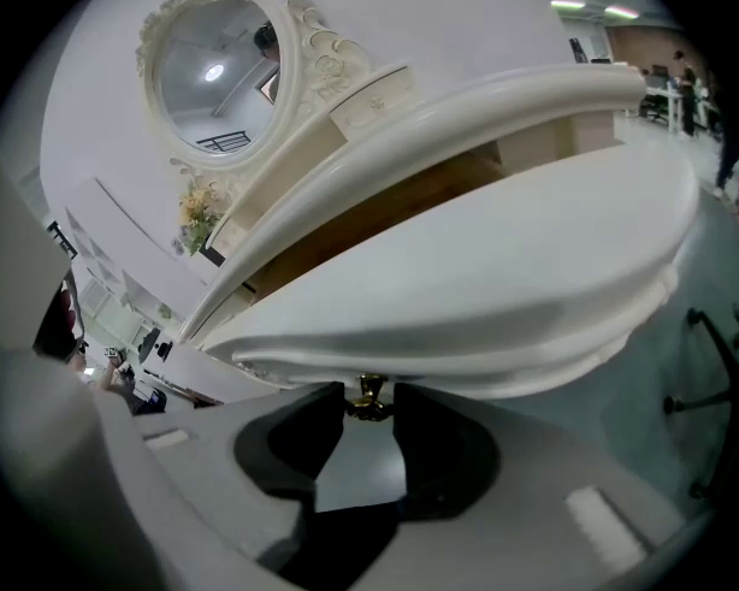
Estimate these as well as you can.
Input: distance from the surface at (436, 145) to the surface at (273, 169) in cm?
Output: 45.0 cm
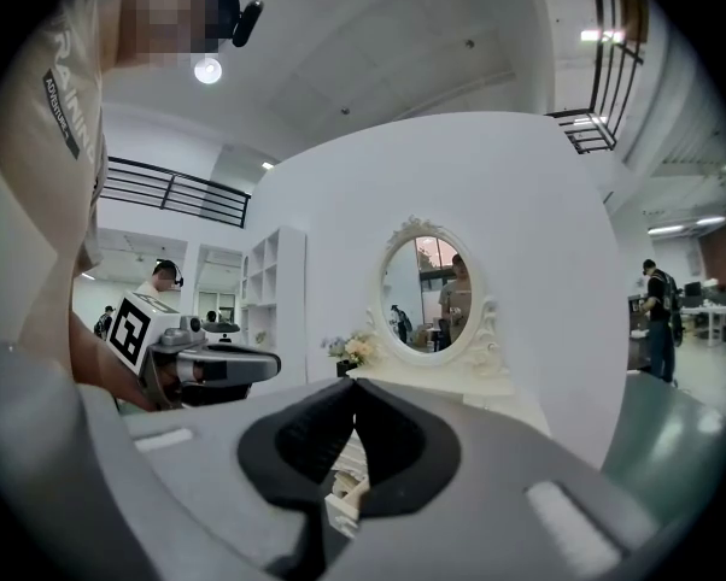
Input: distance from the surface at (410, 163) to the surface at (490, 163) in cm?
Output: 46.9 cm
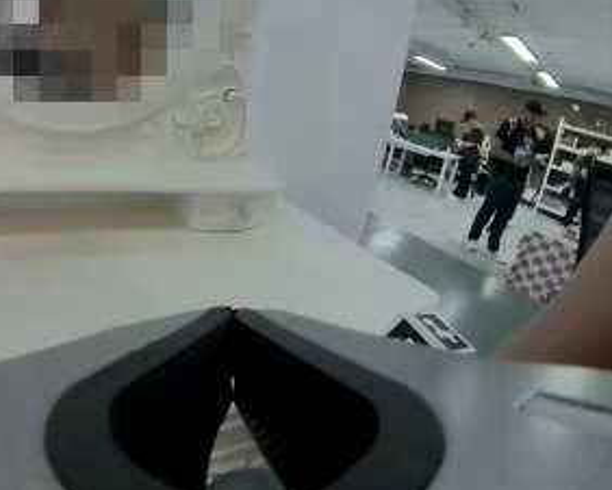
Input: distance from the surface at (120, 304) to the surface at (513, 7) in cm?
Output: 484.3 cm
